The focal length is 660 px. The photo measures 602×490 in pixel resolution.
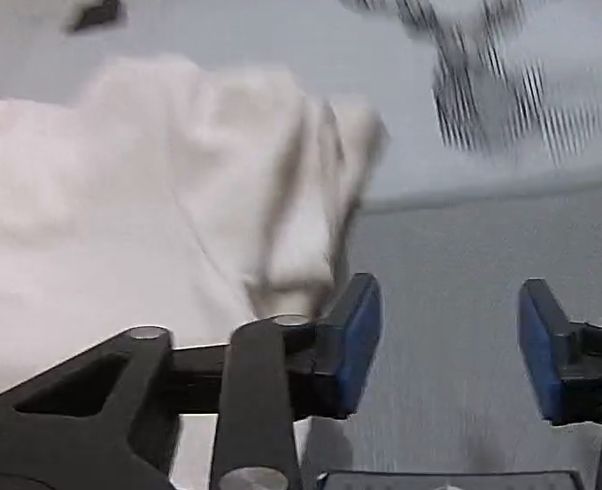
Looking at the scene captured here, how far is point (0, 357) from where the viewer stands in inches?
11.37

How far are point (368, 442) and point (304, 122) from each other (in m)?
0.158

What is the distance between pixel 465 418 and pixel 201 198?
0.152 meters

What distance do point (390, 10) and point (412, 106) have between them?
0.098 meters

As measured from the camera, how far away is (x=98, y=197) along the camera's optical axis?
1.083 ft

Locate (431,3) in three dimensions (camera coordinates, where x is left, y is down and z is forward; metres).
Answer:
(-0.085, -0.161, 0.419)

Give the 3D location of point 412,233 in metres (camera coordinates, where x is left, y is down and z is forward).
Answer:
(-0.054, -0.005, 0.319)

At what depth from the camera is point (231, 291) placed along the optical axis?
269 mm

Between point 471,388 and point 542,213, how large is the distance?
0.096m

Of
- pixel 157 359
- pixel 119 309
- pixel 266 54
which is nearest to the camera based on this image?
pixel 157 359

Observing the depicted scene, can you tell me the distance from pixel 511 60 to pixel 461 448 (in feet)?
0.763

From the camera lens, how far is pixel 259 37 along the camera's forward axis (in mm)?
443

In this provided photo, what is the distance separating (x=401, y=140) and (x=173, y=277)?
0.149 m

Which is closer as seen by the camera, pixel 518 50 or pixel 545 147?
pixel 545 147

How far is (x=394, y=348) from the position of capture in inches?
11.31

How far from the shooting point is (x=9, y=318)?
0.300 meters

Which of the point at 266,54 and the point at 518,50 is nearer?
the point at 518,50

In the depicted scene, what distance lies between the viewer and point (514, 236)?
30.2 cm

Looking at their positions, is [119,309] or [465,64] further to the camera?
[465,64]

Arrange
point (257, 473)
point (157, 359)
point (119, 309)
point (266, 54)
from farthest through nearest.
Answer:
1. point (266, 54)
2. point (119, 309)
3. point (157, 359)
4. point (257, 473)

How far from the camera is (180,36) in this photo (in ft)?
1.543

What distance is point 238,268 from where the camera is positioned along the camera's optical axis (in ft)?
0.919

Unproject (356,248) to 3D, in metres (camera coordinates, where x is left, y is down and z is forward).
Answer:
(-0.027, 0.002, 0.323)
